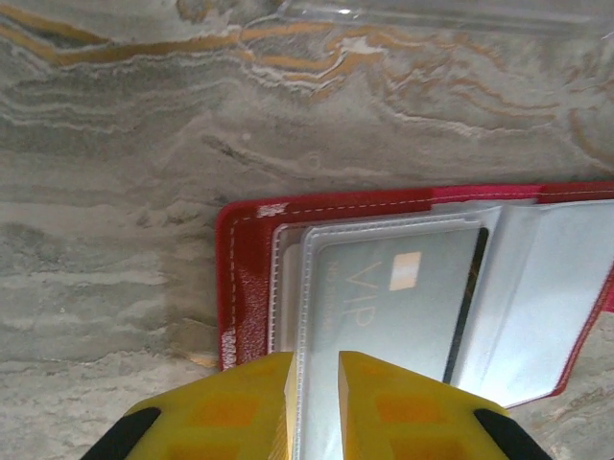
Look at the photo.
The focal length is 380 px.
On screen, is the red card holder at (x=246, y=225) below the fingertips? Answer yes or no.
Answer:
No.
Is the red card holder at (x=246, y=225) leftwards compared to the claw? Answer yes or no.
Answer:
yes
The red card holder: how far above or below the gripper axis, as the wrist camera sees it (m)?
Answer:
Approximately 0.04 m up.
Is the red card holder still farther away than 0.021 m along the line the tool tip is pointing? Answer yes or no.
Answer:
no
